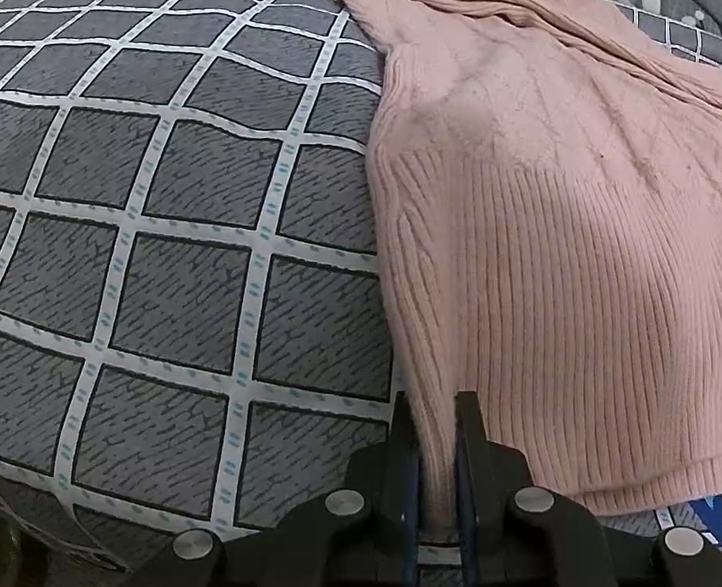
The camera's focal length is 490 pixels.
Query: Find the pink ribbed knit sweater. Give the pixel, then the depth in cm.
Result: (606, 240), 12.5 centimeters
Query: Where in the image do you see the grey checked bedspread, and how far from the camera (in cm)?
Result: (84, 208), 13.0 centimeters
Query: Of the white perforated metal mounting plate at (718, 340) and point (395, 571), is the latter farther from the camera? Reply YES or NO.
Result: I don't see any white perforated metal mounting plate in this image.
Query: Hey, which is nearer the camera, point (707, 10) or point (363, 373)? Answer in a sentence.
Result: Comparing point (707, 10) with point (363, 373), the nearer to the camera is point (363, 373).
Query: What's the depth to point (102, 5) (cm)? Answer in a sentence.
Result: Along the camera's viewing axis, point (102, 5) is 18.5 centimeters out.
